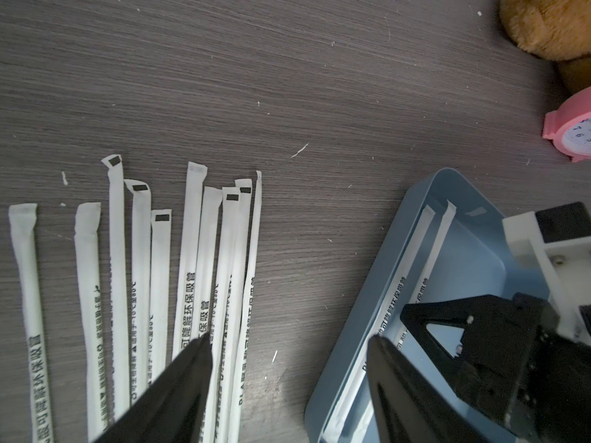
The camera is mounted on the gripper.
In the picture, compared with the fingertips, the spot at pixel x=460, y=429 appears lower.
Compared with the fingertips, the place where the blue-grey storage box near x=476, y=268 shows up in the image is higher.
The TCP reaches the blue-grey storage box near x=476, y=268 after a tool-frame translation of 21.9 cm right, 8.9 cm down and 16.2 cm forward.
